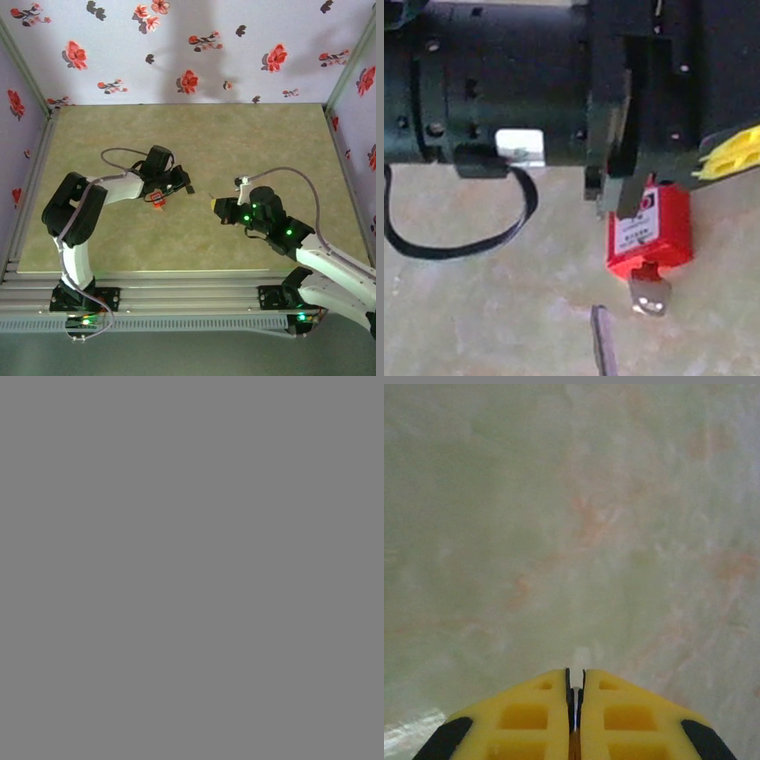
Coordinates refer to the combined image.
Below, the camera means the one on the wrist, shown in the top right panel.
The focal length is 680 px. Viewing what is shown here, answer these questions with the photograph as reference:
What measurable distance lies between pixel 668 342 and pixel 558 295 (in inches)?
3.50

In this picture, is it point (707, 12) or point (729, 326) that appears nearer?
point (707, 12)

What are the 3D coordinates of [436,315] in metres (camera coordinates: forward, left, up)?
(0.459, 0.091, -0.087)

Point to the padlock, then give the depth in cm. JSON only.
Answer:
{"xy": [649, 227], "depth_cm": 32.4}

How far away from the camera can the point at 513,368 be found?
381mm

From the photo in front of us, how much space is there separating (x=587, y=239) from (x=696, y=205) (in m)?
0.075

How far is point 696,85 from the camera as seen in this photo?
22.4 cm

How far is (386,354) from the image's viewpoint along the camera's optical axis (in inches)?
19.07

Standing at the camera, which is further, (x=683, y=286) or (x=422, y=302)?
(x=422, y=302)

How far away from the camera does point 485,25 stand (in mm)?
225

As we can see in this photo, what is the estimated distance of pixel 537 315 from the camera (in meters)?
0.387

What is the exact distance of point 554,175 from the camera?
0.436 metres

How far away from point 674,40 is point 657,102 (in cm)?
2.3

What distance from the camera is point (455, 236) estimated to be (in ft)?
1.600

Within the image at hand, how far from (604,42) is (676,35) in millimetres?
42

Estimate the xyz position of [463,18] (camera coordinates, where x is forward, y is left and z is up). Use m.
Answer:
(0.227, 0.035, 0.055)

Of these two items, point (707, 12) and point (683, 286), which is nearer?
point (707, 12)

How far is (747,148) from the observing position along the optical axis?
0.787ft
